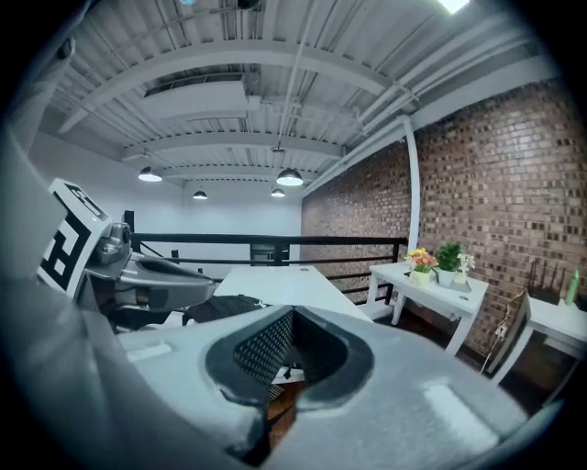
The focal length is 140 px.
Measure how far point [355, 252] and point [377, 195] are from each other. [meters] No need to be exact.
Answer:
About 1.2 meters
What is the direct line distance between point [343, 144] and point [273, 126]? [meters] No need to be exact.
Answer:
About 1.6 meters
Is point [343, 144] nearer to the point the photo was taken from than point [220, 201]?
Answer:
Yes
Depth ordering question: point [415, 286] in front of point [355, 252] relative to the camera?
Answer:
Yes
